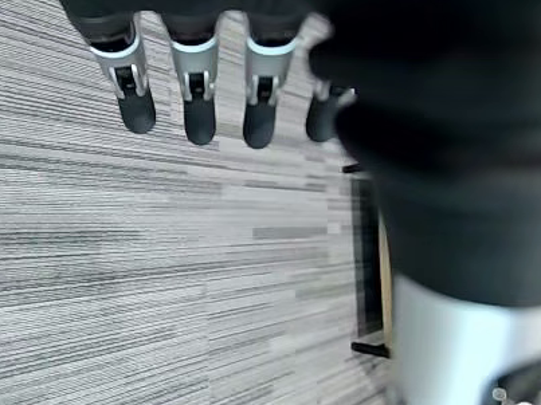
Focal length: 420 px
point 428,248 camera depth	2.8in
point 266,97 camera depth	5.6in
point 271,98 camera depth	5.7in
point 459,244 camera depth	2.7in
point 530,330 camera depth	2.9in
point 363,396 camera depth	48.3in
